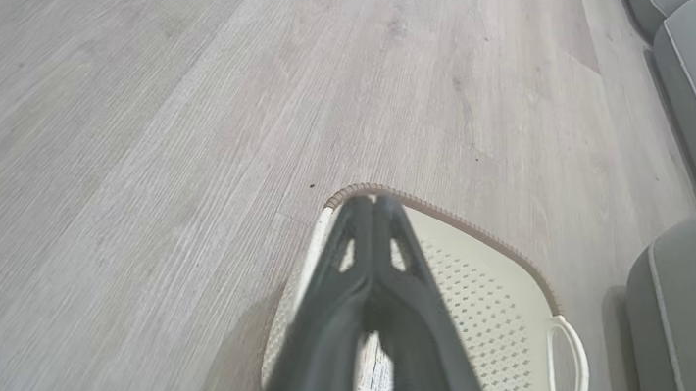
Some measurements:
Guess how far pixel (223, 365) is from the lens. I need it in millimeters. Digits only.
515
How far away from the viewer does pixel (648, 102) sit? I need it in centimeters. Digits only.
145.2
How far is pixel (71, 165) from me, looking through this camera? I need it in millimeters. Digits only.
548
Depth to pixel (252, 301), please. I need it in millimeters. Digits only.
562
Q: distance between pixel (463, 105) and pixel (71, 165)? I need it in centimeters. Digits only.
69.2
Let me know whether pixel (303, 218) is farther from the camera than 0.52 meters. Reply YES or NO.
YES
